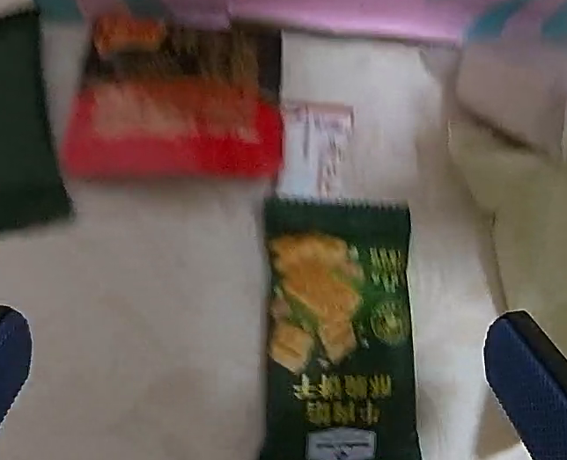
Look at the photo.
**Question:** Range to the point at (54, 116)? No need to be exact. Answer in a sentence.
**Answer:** I'd say 187 millimetres.

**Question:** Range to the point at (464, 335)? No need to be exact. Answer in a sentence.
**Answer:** I'd say 182 millimetres.

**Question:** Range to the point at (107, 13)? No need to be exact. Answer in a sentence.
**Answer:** I'd say 199 millimetres.

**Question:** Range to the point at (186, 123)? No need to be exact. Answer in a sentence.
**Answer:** I'd say 177 millimetres.

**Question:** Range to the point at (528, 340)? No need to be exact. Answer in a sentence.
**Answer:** I'd say 96 millimetres.

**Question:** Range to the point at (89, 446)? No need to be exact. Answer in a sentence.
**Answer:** I'd say 152 millimetres.

